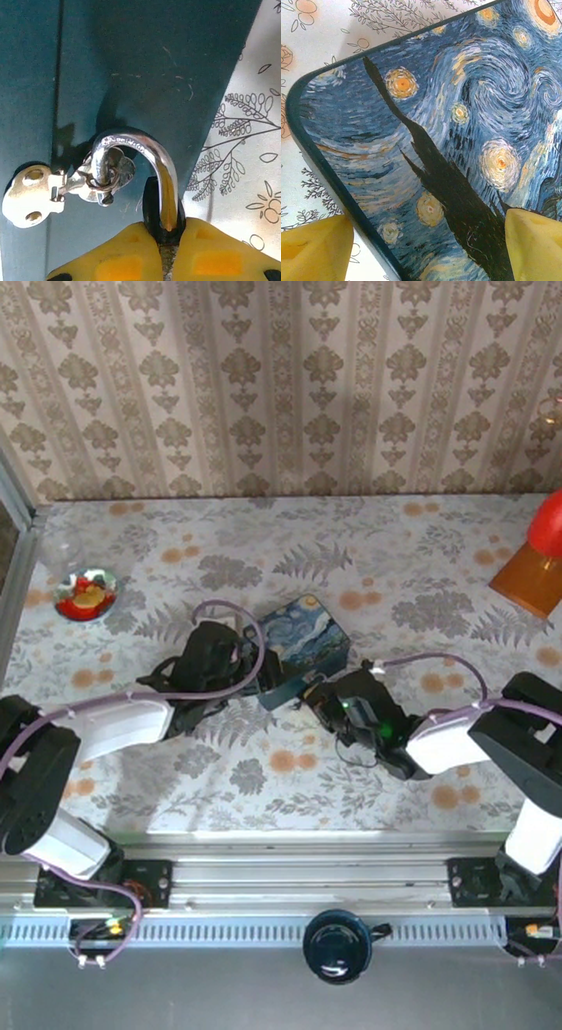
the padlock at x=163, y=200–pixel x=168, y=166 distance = 0.4 in
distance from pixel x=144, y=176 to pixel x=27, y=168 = 1.6 in
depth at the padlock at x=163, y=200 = 3.3 in
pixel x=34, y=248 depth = 3.8 in
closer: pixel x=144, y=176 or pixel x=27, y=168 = pixel x=27, y=168
